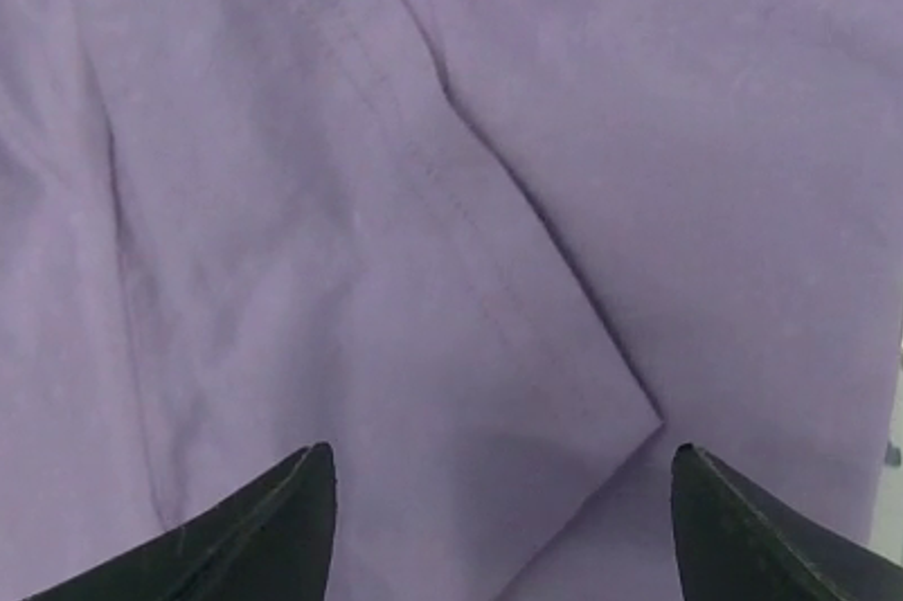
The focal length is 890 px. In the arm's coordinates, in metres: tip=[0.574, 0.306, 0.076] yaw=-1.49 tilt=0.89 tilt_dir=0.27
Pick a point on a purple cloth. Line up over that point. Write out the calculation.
Purple cloth: at (483, 151)
Where the gripper would land: (546, 445)
Error right in the image: about -0.013 m
Error up in the image: about 0.063 m
Image right, in the arm's axes = (cos(yaw), sin(yaw)) = (cos(-1.49), sin(-1.49)) = (0.081, -0.997)
Image up, in the arm's axes = (-sin(yaw), cos(yaw)) = (0.997, 0.081)
Move = error right * image right + error up * image up = -0.013 * (0.081, -0.997) + 0.063 * (0.997, 0.081) = (0.062, 0.018) m
Goal = tip + move = (0.574, 0.306) + (0.062, 0.018) = (0.636, 0.324) m
Length of the move = sqrt(0.062^2 + 0.018^2) = 0.065 m
Lined up before the move (within 0.02 m)? 0.065 >= 0.02, so no
